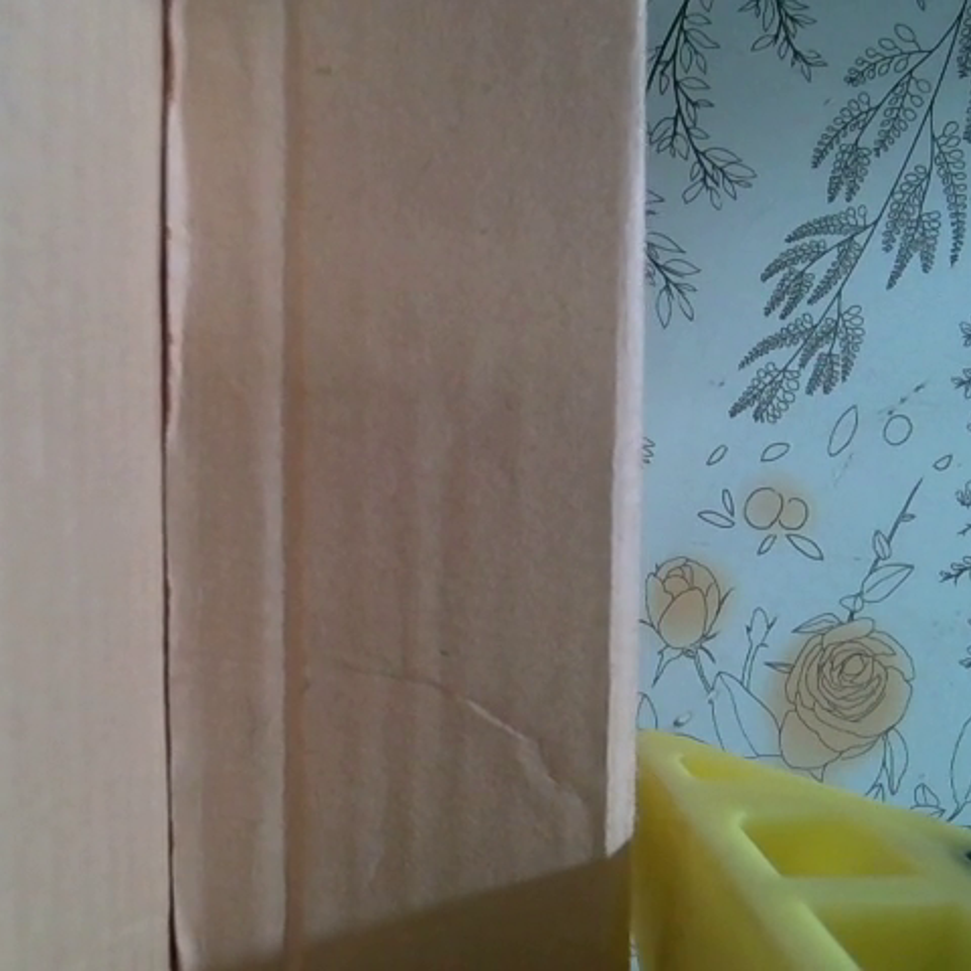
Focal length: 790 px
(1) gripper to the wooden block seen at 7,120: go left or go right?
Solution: Left
